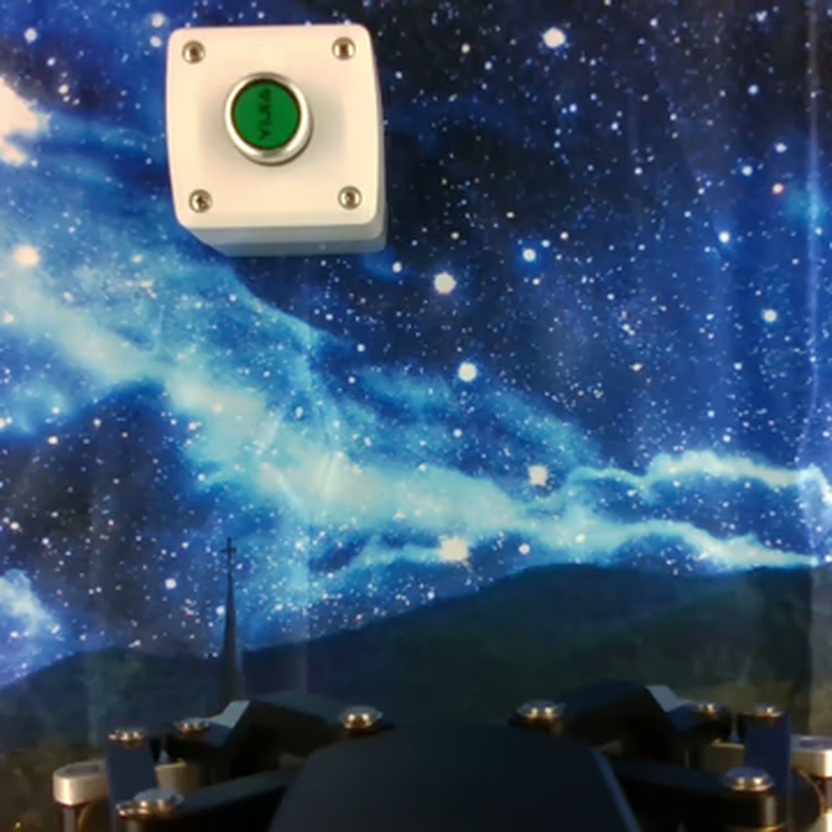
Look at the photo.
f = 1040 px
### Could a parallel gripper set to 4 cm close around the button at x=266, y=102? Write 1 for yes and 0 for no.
1

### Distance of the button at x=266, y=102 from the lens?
From the viewpoint of this photo, the button at x=266, y=102 is 0.36 m away.

